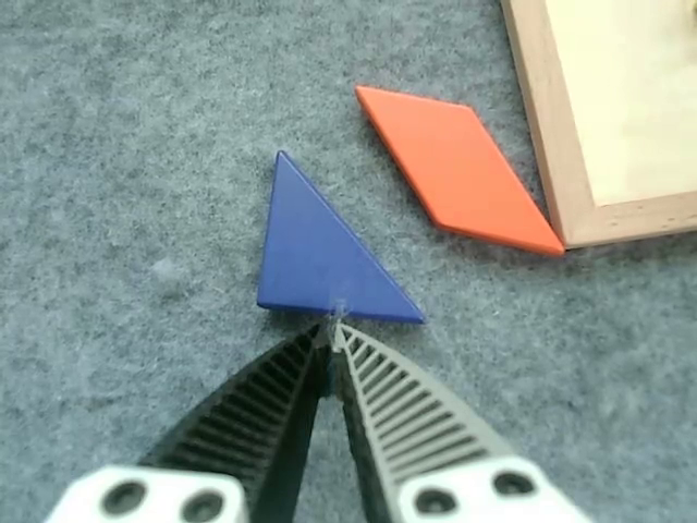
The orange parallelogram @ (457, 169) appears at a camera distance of 13 centimeters.
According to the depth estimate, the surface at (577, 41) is 14 centimeters from the camera.
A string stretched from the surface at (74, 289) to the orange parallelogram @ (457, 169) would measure 12 centimeters.
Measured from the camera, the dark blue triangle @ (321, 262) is 13 centimeters away.
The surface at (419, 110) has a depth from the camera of 14 centimeters.
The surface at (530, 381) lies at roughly 13 centimeters from the camera.
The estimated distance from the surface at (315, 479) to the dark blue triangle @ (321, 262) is 6 centimeters.
